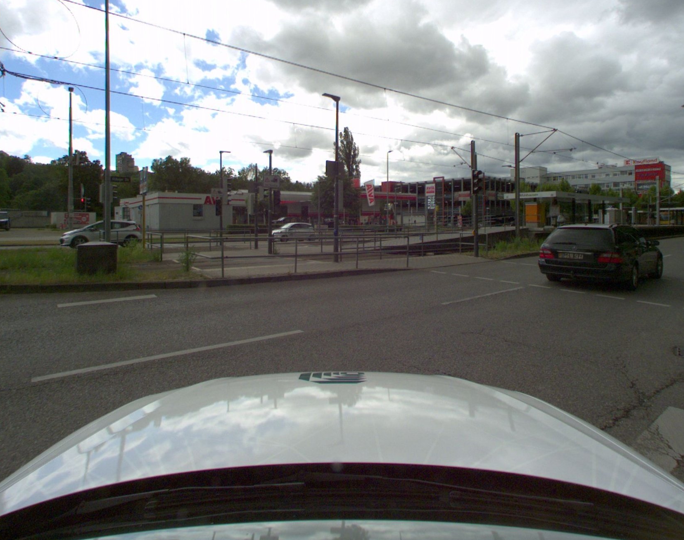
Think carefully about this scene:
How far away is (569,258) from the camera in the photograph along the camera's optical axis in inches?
354

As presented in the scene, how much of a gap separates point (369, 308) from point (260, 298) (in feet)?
6.77

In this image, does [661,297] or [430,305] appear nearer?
[430,305]

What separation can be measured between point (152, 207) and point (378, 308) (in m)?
45.3

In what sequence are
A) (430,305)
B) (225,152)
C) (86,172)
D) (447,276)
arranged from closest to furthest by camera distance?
1. (430,305)
2. (447,276)
3. (225,152)
4. (86,172)

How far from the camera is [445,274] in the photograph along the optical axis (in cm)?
1117

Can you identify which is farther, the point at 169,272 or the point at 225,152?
the point at 225,152

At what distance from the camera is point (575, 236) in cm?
979

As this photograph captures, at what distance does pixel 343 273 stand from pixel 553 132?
21120 millimetres

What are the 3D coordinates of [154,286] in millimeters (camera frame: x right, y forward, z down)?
(-3882, 8213, 313)

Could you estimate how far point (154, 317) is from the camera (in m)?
6.11

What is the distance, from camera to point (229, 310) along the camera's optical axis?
658 centimetres

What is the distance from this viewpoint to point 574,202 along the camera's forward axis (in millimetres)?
36618

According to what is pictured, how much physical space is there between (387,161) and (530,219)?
20604 millimetres

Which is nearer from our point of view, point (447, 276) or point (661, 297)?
point (661, 297)

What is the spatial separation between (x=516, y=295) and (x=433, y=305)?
7.07ft

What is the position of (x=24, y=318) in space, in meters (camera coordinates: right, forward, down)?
(-4.76, 5.93, 0.70)

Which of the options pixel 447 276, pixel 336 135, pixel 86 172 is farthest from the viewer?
pixel 86 172

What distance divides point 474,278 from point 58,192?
89534 millimetres

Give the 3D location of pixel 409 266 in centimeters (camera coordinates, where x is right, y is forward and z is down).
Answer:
(203, 1251, -14)

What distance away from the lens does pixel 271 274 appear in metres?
9.51

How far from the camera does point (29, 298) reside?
7.14m

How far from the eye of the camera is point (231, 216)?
48.0 metres
